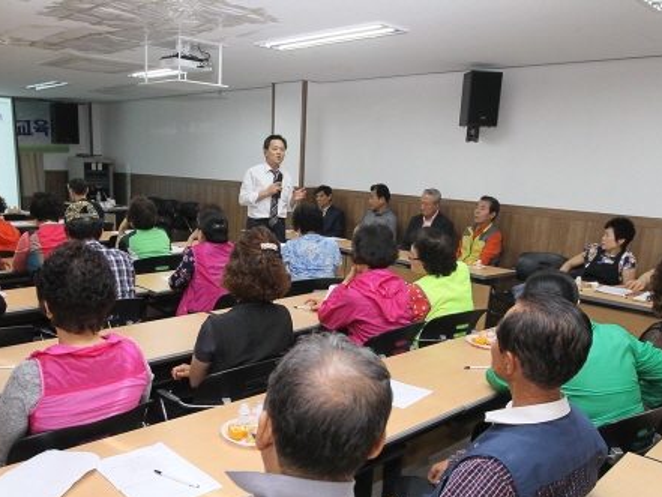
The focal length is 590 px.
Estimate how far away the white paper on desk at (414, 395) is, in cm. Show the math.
Opposite edges: (390, 381), (432, 393)
Real size: about 17.7 cm
Apparent size = sqrt((432 - 390)^2 + (393 - 381)^2) = 44 px
Depth = focal length * real size / apparent size = 590 * 17.7 / 44 = 237.3 cm
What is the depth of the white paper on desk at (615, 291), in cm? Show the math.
Opposite edges: (597, 287), (630, 293)
Real size: about 28.0 cm
Apparent size = sqrt((630 - 597)^2 + (293 - 287)^2) = 34 px
Depth = focal length * real size / apparent size = 590 * 28.0 / 34 = 485.9 cm
